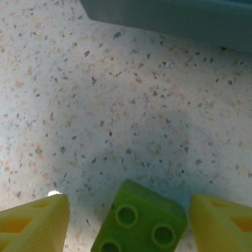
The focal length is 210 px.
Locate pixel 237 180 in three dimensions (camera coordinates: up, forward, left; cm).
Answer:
(-2.6, 9.7, -5.3)

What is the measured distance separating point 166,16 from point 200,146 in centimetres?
6.1

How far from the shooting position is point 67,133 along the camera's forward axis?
11.1cm

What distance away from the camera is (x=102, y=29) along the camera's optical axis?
0.11m

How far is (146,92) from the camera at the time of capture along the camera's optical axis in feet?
0.34

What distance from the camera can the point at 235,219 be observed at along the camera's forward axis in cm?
6.9

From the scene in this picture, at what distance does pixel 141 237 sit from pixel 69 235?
0.05m

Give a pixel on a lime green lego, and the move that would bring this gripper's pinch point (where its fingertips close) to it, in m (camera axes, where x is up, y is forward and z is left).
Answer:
[140,220], offset (-0.003, -0.010, -0.005)

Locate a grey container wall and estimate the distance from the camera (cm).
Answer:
(193, 21), 6.8 cm

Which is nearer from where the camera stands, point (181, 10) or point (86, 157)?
point (181, 10)

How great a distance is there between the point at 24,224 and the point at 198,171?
0.08 metres

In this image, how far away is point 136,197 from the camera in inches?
3.34

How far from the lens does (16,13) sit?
11.9cm

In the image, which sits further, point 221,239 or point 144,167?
point 144,167

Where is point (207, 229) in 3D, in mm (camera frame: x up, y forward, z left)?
(-38, 75, -30)

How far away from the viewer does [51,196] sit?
3.37 inches

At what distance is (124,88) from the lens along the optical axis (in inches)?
4.22

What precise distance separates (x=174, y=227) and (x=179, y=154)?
34 millimetres

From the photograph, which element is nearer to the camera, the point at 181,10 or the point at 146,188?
the point at 181,10
